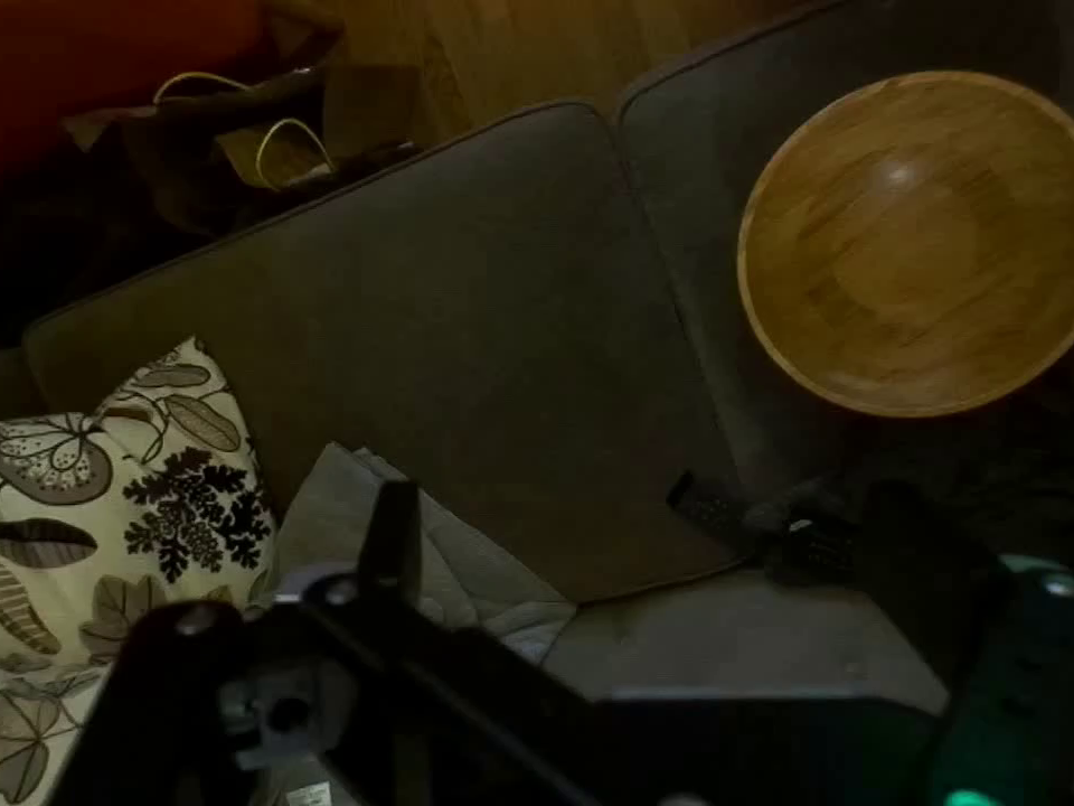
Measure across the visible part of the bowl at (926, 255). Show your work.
Physical size ≈ 27.7 cm
Edge pixels: (852, 93), (1003, 395)
Size in pixels = √((1003 − 852)² + (395 − 93)²) = 338 px
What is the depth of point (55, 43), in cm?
92.0
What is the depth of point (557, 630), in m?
1.011
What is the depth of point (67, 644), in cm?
84.6
